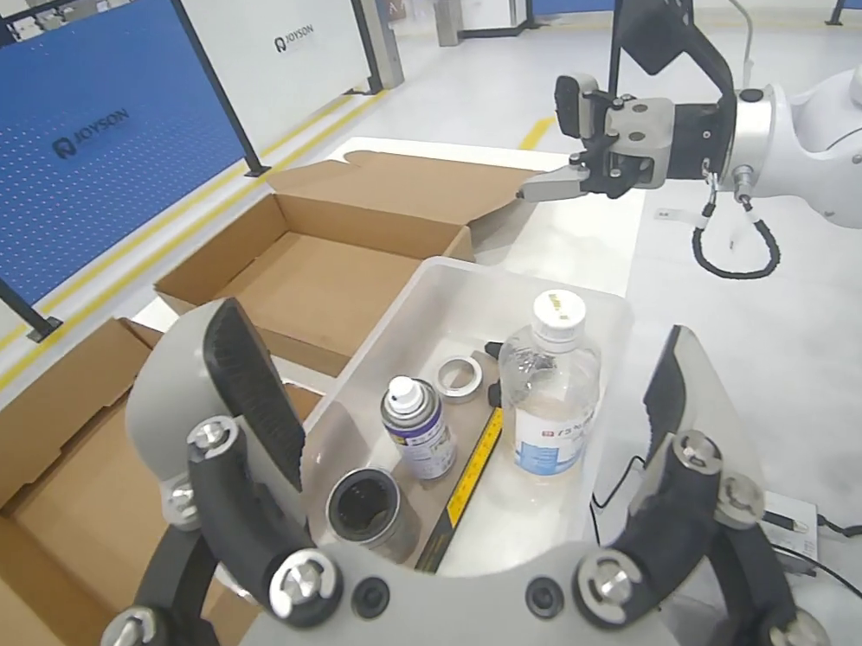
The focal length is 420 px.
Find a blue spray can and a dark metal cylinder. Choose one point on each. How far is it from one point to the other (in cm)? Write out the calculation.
Blue spray can: at (421, 426), depth ≈ 28.6 cm
Dark metal cylinder: at (367, 511), depth ≈ 28.3 cm
Difference across the image ≈ 6.9 cm
Depth difference = 28.6 - 28.3 = 0.3 cm
Total distance = √(difference across the image² + depth difference²) = √(6.9² + 0.3²) = 6.9 cm
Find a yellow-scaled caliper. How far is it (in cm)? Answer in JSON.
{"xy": [475, 469], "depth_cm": 34.4}
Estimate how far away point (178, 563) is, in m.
0.075
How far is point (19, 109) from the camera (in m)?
1.589
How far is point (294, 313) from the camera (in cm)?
51.1
